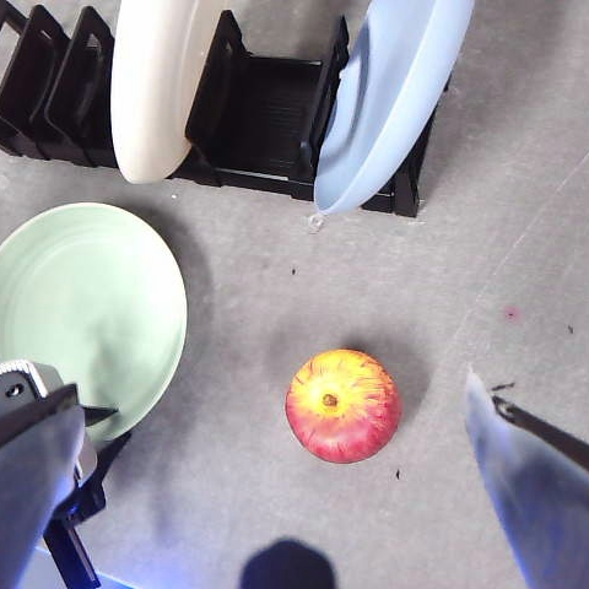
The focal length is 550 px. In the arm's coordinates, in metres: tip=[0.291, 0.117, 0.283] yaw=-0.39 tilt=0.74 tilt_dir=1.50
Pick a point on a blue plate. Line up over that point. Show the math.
Blue plate: at (393, 100)
Going straight down, the gripper lands at: (374, 448)
Error right in the image ≈ 0.028 m
Error up in the image ≈ 0.161 m
Image right, in the arm's axes = (cos(yaw), sin(yaw)) = (cos(-0.39), sin(-0.39)) = (0.925, -0.380)
Image up, in the arm's axes = (-sin(yaw), cos(yaw)) = (0.380, 0.925)
Move = error right × image right + error up × image up = 0.028 × (0.925, -0.380) + 0.161 × (0.380, 0.925) = (0.087, 0.138) m
New position = tip + move = (0.291, 0.117) + (0.087, 0.138) = (0.378, 0.255) m
Distance to move = √(0.087² + 0.138²) = 0.163 m
Lined up before moving (within 0.02 m)? 0.163 ≥ 0.02, so no
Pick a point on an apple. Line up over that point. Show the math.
Apple: at (344, 406)
Going straight down, the gripper lands at: (374, 448)
Error right in the image ≈ -0.015 m
Error up in the image ≈ 0.024 m
Image right, in the arm's axes = (cos(yaw), sin(yaw)) = (cos(-0.39), sin(-0.39)) = (0.925, -0.380)
Image up, in the arm's axes = (-sin(yaw), cos(yaw)) = (0.380, 0.925)
Move = error right × image right + error up × image up = -0.015 × (0.925, -0.380) + 0.024 × (0.380, 0.925) = (-0.005, 0.028) m
New position = tip + move = (0.291, 0.117) + (-0.005, 0.028) = (0.286, 0.145) m
Distance to move = √((-0.005)² + 0.028²) = 0.028 m
Lined up before moving (within 0.02 m)? 0.028 ≥ 0.02, so no
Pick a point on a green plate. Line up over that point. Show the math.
Green plate: at (75, 308)
Going straight down, the gripper lands at: (374, 448)
Error right in the image ≈ -0.255 m
Error up in the image ≈ 0.120 m
Image right, in the arm's axes = (cos(yaw), sin(yaw)) = (cos(-0.39), sin(-0.39)) = (0.925, -0.380)
Image up, in the arm's axes = (-sin(yaw), cos(yaw)) = (0.380, 0.925)
Move = error right × image right + error up × image up = -0.255 × (0.925, -0.380) + 0.120 × (0.380, 0.925) = (-0.190, 0.208) m
New position = tip + move = (0.291, 0.117) + (-0.190, 0.208) = (0.101, 0.325) m
Distance to move = √((-0.190)² + 0.208²) = 0.282 m
Lined up before moving (within 0.02 m)? 0.282 ≥ 0.02, so no
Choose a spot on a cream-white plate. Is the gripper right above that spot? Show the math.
Cream-white plate: at (153, 86)
Going straight down, the gripper lands at: (374, 448)
Error right in the image ≈ -0.105 m
Error up in the image ≈ 0.196 m
Image right, in the arm's axes = (cos(yaw), sin(yaw)) = (cos(-0.39), sin(-0.39)) = (0.925, -0.380)
Image up, in the arm's axes = (-sin(yaw), cos(yaw)) = (0.380, 0.925)
Move = error right × image right + error up × image up = -0.105 × (0.925, -0.380) + 0.196 × (0.380, 0.925) = (-0.023, 0.221) m
New position = tip + move = (0.291, 0.117) + (-0.023, 0.221) = (0.268, 0.338) m
Distance to move = √((-0.023)² + 0.221²) = 0.222 m
Lined up (within 0.02 m)? 0.222 ≥ 0.02, so no
